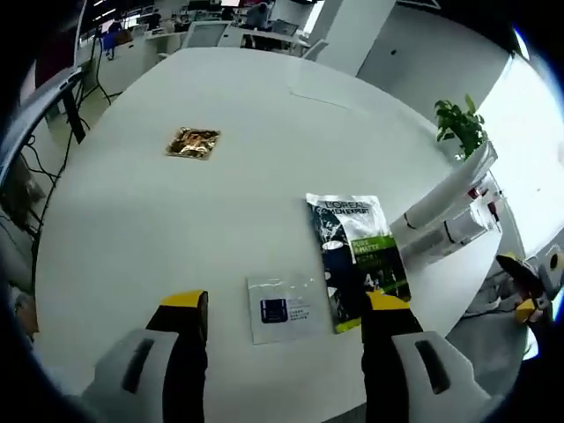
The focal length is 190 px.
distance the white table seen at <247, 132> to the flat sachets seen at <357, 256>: 23 cm.
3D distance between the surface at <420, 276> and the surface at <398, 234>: 8 cm.
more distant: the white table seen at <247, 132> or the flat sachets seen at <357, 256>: The white table.
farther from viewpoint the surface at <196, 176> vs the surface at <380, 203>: The surface at <380, 203>.
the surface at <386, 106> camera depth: 65 cm.
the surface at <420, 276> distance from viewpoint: 21 cm.
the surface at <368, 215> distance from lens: 23 cm.
